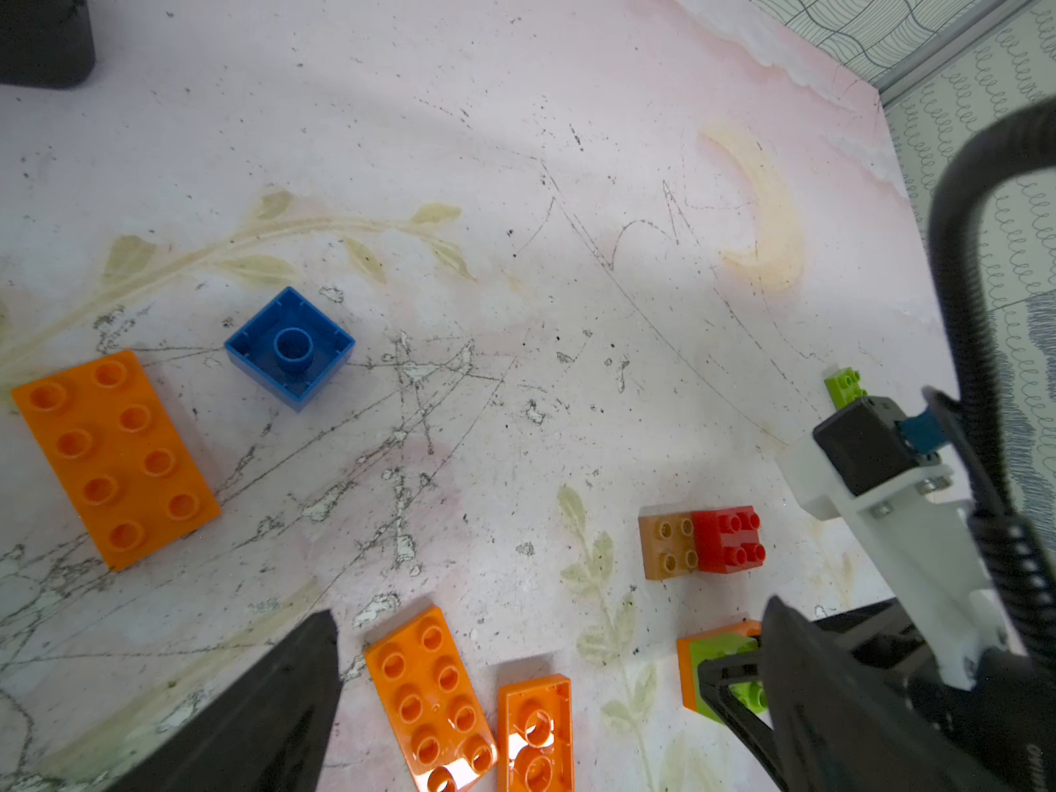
real length of the orange brick at [101, 427]?
My estimate is 6.3cm.
Could you estimate how far the blue square is from the camera?
The blue square sits about 17.5cm away.
Taking depth into account, what's the distance between the orange brick at [101, 427] and the blue square at [291, 348]?
About 6.0cm apart.
How far back from the lens is the orange brick at [101, 427]?
Its depth is about 14.7cm.
